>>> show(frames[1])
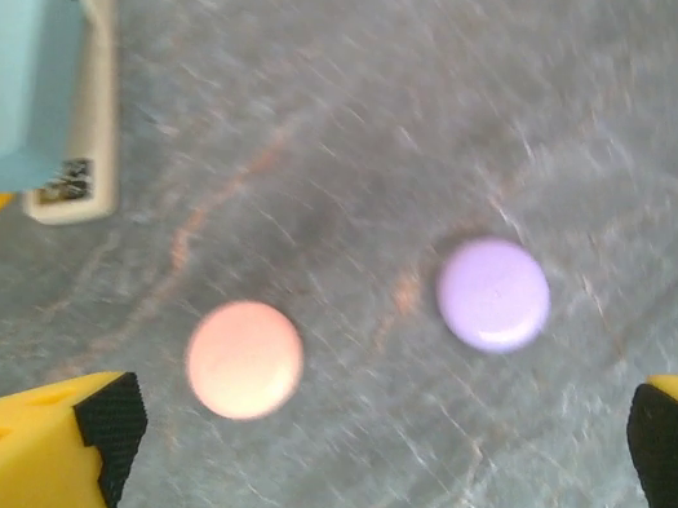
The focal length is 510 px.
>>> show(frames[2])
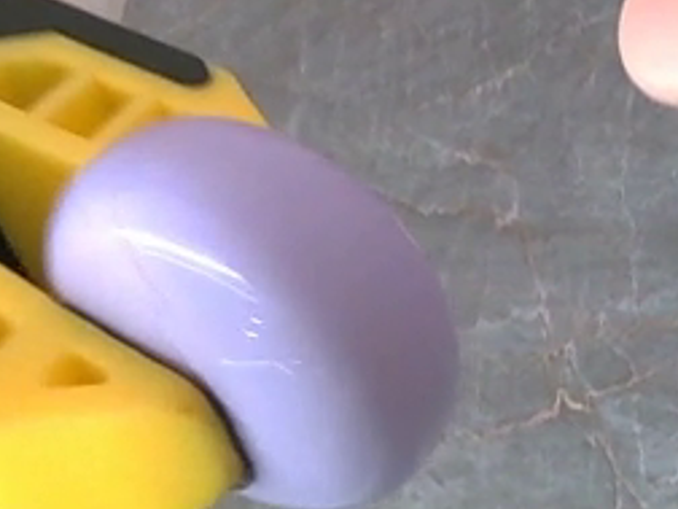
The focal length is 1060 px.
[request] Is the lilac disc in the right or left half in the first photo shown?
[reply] right
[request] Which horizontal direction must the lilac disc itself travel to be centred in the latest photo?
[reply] right
